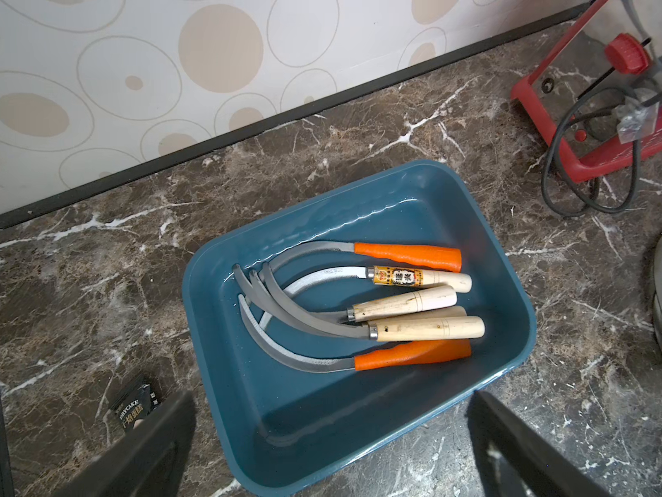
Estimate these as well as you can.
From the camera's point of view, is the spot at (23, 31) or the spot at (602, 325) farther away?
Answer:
The spot at (602, 325)
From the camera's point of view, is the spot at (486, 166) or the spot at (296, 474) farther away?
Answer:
The spot at (486, 166)
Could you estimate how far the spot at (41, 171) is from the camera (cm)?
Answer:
Roughly 37.3 cm
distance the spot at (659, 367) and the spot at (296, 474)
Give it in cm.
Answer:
Roughly 48.9 cm
